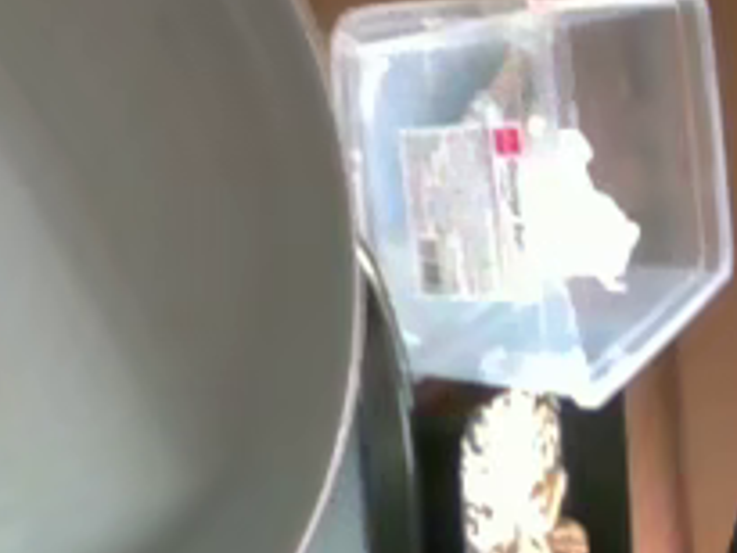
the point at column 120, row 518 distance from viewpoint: 17.4 cm
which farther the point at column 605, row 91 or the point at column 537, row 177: the point at column 605, row 91
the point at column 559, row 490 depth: 79.4 cm
